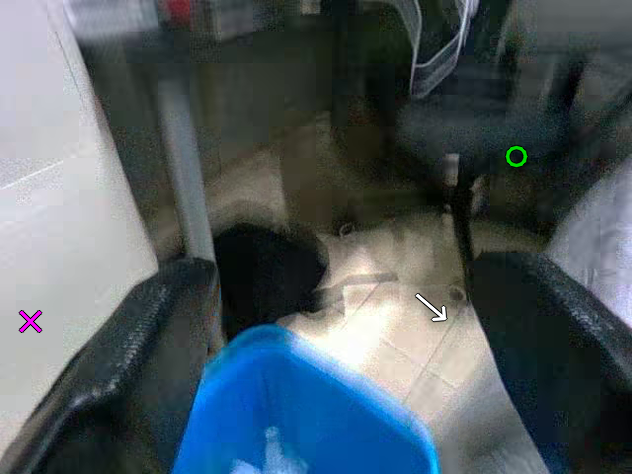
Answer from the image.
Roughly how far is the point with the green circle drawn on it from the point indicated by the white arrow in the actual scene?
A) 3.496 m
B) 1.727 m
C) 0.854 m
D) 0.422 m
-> D)
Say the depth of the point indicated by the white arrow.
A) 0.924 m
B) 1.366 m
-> A)
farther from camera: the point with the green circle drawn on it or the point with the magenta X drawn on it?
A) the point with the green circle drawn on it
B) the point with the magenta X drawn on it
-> A)
